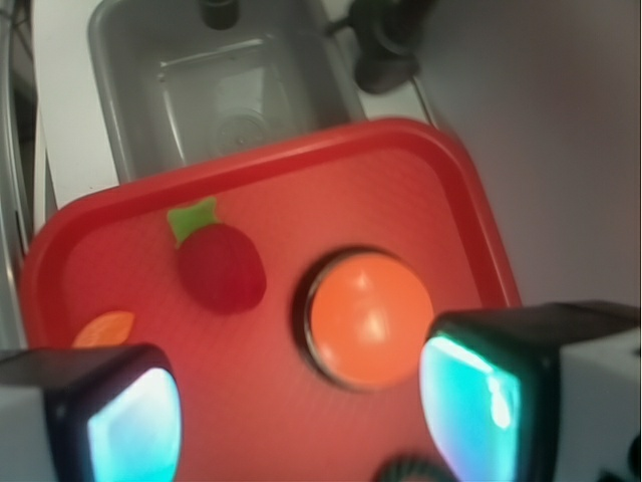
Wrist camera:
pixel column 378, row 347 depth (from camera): 17.7 centimetres.
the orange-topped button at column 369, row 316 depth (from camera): 17.8 centimetres.
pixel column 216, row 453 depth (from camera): 19.3 centimetres.
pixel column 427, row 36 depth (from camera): 22.7 centimetres.
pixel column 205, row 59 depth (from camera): 28.1 centimetres.
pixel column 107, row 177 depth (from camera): 21.6 centimetres.
